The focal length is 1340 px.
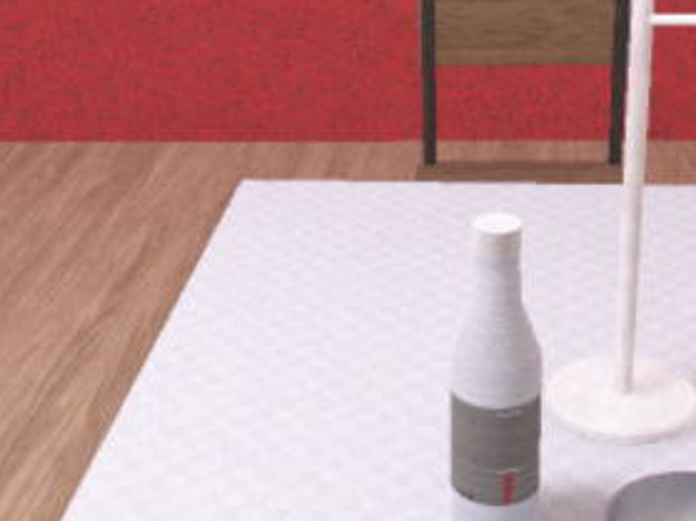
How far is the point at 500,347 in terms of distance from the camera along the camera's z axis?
850 mm

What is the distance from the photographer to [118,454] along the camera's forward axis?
3.394 ft

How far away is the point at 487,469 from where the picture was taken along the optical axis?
2.894 feet

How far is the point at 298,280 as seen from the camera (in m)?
1.30

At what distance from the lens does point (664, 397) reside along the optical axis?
105.8 centimetres

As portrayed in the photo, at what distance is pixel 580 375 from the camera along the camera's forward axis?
1093mm

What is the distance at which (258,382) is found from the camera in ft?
3.70

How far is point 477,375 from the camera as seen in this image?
855 mm

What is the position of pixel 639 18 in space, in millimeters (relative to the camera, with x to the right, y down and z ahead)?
(202, -168, 933)

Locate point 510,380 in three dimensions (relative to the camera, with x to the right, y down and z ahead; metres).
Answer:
(0.102, 0.076, 0.853)

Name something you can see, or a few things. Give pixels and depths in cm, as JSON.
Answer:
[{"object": "bottle", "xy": [495, 402], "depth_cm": 86.0}]
